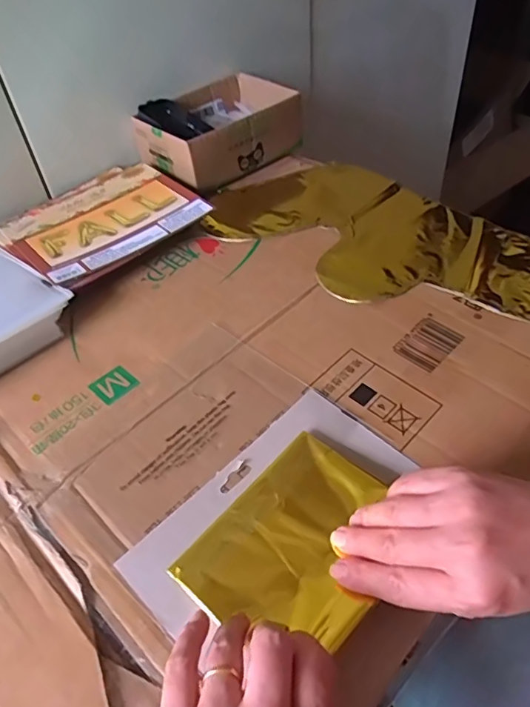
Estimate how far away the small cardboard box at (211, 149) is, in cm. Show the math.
Endpoints: (143, 162), (300, 94)
Actual size ≈ 22.0 cm
Apparent size = sqrt((300 - 143)^2 + (162 - 94)^2) = 171 px
Focal length ≈ 530 px
Distance from the camera = focal length * actual size / apparent size = 530 * 22.0 / 171 = 68.2 cm
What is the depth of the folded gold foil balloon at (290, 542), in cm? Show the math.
Endpoints: (364, 471), (215, 623)
Actual size ≈ 13.6 cm
Apparent size = sqrt((364 - 215)^2 + (623 - 471)^2) = 213 px
Distance from the camera = focal length * actual size / apparent size = 530 * 13.6 / 213 = 33.8 cm
